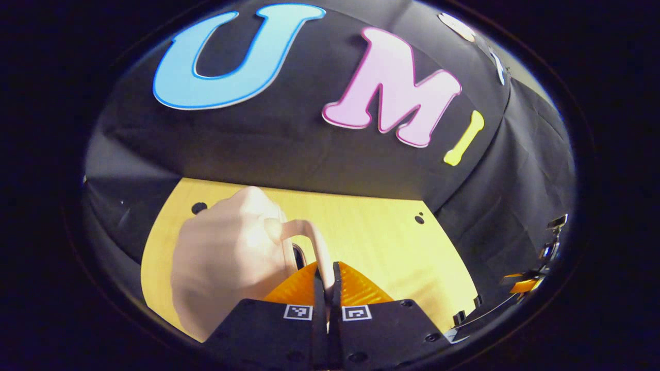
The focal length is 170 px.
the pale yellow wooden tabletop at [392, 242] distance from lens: 52.5 cm
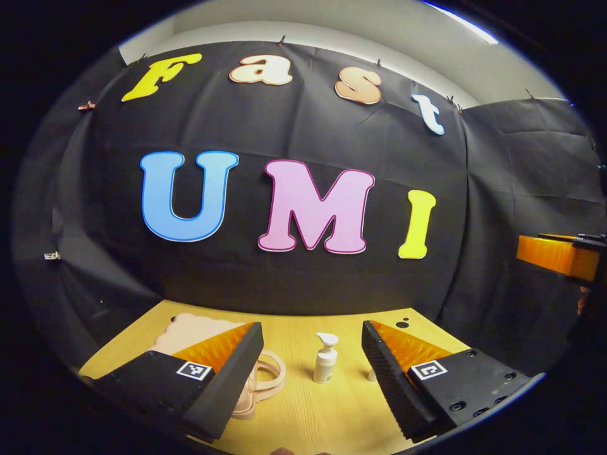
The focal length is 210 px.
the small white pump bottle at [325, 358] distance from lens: 33.1 cm
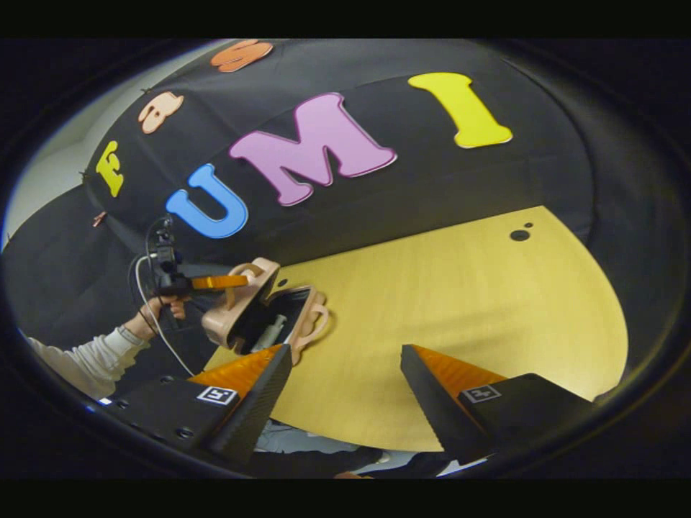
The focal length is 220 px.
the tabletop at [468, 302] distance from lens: 38.3 cm
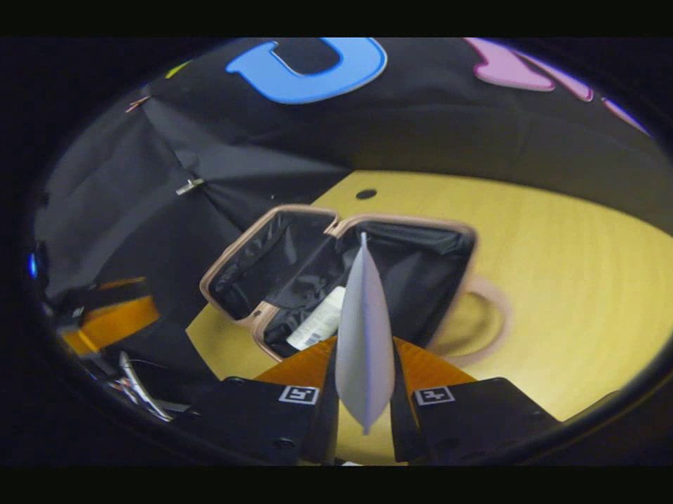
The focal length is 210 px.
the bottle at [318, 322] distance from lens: 27.3 cm
